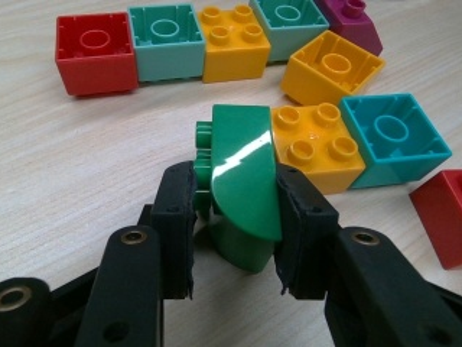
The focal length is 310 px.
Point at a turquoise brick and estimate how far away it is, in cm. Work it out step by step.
Location: (394, 138)
Edge pixels: (391, 94), (403, 183)
Apparent span = sqrt((403 - 391)^2 + (183 - 94)^2) = 90 px
Real span: about 3.6 cm
Distance = focal length * real span / apparent span = 310 * 3.6 / 90 = 12.4 cm
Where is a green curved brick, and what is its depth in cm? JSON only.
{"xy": [244, 165], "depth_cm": 8.9}
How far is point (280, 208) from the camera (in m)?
0.081
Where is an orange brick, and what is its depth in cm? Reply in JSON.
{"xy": [312, 145], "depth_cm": 11.1}
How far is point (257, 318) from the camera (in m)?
0.102
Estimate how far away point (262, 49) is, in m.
0.147
